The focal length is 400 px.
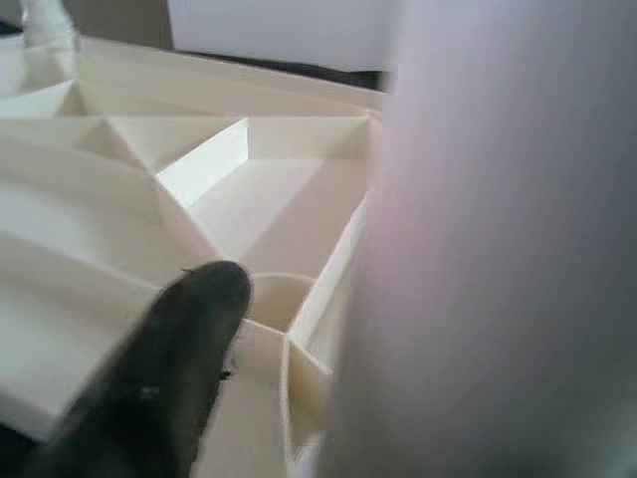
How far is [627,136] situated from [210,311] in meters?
0.075

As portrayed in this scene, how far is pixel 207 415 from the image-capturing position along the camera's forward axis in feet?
0.230

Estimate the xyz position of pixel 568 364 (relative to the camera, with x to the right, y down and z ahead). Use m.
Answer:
(0.046, 0.024, 0.072)

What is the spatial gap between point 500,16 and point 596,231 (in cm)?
4.0

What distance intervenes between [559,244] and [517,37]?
0.117 feet

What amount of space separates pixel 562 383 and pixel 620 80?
5.3 cm

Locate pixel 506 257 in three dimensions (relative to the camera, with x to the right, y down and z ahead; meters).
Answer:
(0.034, 0.004, 0.073)

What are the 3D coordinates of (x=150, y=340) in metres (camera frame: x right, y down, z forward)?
(-0.027, 0.017, 0.065)

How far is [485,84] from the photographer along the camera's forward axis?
0.072 m

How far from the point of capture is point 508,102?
0.228 feet

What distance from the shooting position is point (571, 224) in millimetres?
66

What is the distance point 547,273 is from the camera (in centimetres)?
7.0

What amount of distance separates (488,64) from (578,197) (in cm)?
2.8

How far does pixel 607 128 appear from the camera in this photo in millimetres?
62

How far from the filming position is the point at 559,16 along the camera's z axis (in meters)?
0.063

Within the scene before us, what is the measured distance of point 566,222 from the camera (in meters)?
0.067

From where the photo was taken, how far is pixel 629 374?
70mm
